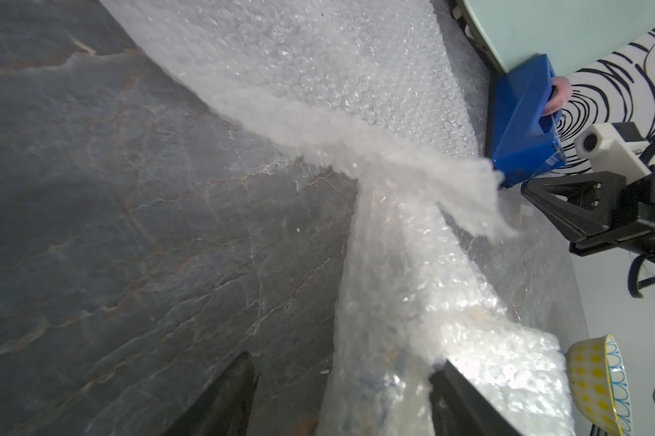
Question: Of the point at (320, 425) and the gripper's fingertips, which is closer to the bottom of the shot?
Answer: The point at (320, 425) is closer to the bottom edge than the gripper's fingertips.

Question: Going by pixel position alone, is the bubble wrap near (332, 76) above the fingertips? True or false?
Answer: True.

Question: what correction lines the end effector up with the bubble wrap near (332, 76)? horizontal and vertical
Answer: The offset is 0.2 inches to the left and 3.7 inches up.

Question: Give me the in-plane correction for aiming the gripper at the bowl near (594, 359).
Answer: The offset is 12.4 inches to the right and 7.5 inches down.

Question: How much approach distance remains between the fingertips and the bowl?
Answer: 5.2 inches from the fingertips.

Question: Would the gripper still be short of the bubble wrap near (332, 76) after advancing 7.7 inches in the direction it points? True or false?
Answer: False

